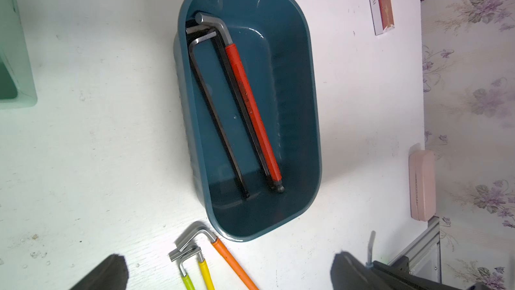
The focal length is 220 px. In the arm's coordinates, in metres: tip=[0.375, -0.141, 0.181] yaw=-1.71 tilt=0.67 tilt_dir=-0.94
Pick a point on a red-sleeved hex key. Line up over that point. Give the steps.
Red-sleeved hex key: pixel (251, 116)
Spot straight below the gripper: (154, 185)
Offset right in the image ≈ 0.121 m
Offset up in the image ≈ 0.074 m
Image right, in the arm's axes = (cos(yaw), sin(yaw)) = (cos(-1.71), sin(-1.71)) = (-0.139, -0.990)
Image up, in the arm's axes = (-sin(yaw), cos(yaw)) = (0.990, -0.139)
Move = offset right × image right + offset up × image up = 0.121 × (-0.139, -0.990) + 0.074 × (0.990, -0.139) = (0.056, -0.130) m
New position = tip + move = (0.375, -0.141) + (0.056, -0.130) = (0.431, -0.271) m
Distance to move = √(0.056² + (-0.130)²) = 0.142 m
Already lined up (within 0.02 m)? 0.142 ≥ 0.02, so no
